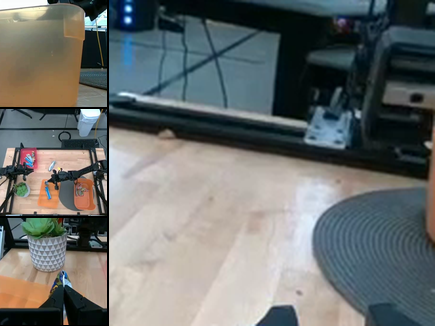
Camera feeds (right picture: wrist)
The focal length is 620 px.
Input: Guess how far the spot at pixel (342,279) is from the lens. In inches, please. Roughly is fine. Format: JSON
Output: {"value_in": 18}
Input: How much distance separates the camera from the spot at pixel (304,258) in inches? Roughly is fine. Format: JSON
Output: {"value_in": 20}
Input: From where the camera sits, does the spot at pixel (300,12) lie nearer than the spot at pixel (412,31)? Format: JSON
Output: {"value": false}
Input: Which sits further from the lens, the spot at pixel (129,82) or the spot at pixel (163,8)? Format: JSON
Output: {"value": "spot at pixel (129,82)"}
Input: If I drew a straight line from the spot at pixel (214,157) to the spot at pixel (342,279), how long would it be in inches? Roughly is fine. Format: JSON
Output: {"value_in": 11}
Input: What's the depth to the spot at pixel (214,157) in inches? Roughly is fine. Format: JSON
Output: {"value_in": 28}
